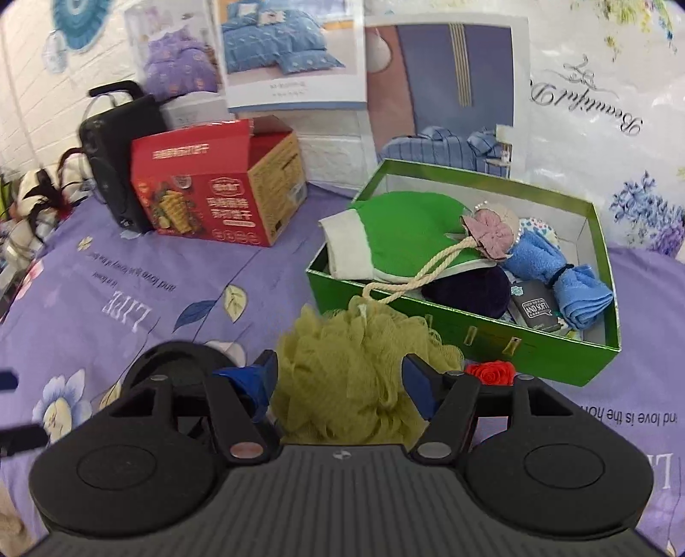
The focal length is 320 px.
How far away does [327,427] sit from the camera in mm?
177

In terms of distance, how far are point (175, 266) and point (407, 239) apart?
312mm

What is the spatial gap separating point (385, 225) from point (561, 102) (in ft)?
0.81

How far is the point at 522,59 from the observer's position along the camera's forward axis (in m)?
0.21

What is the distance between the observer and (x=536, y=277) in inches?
10.74

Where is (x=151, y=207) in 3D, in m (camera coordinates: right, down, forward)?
(-0.293, -0.110, 0.417)

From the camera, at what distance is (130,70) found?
38.6 centimetres

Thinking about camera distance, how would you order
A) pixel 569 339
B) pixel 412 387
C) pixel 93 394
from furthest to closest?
pixel 93 394
pixel 569 339
pixel 412 387

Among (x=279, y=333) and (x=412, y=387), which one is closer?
(x=412, y=387)

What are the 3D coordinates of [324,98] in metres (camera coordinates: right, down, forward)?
(-0.022, -0.211, 0.330)

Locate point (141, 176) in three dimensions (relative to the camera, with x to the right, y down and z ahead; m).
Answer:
(-0.296, -0.151, 0.381)

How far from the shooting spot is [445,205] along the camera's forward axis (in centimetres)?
33.0

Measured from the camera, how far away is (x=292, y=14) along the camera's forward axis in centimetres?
27.1

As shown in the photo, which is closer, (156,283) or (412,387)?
(412,387)

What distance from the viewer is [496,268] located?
0.25 metres

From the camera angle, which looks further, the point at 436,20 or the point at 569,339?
the point at 436,20

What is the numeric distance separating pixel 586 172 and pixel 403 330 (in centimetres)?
31.0

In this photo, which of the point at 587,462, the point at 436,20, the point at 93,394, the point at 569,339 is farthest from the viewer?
the point at 93,394

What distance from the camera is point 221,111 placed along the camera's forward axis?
0.41 m

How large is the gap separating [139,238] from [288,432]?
0.44 meters

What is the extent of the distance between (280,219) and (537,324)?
1.073 ft

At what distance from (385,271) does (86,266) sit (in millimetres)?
511

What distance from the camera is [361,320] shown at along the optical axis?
0.666 feet
